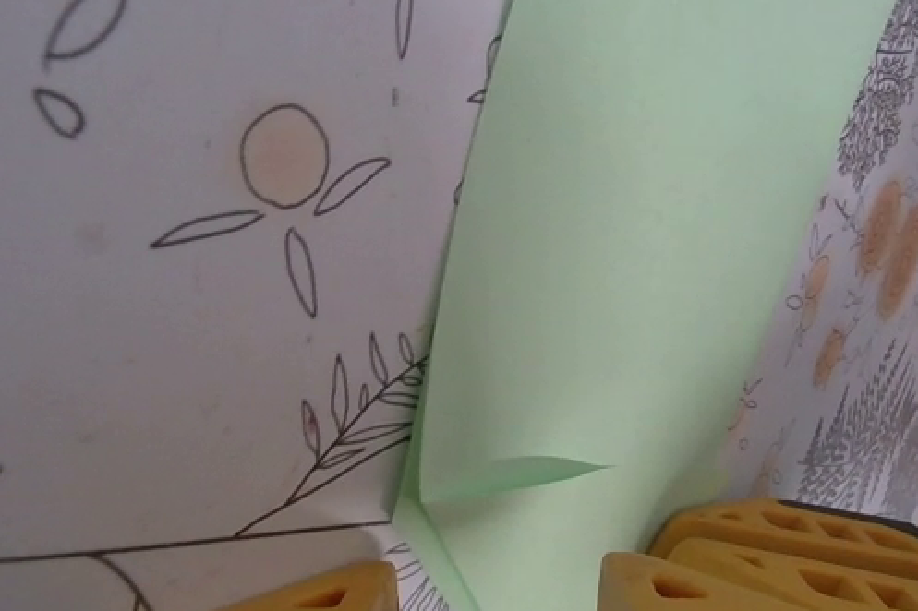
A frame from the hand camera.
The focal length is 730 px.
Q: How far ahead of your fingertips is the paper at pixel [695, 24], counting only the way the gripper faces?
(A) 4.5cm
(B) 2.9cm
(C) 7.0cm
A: A
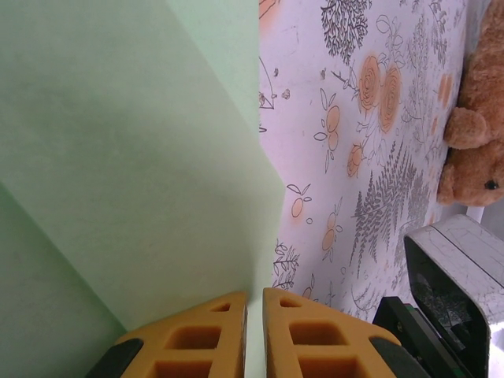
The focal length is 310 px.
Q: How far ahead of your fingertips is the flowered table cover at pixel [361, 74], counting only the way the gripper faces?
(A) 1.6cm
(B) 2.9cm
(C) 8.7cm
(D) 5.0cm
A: C
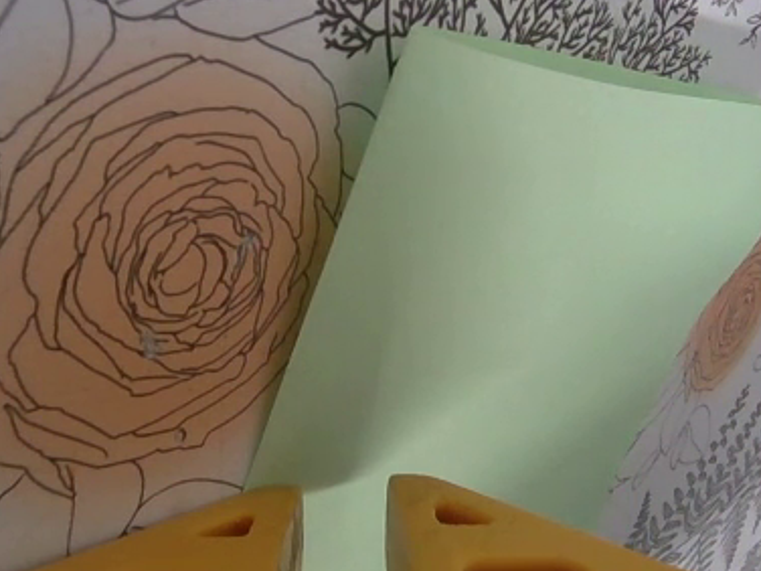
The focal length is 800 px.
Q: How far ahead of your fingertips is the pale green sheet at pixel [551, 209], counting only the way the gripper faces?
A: 2.3cm
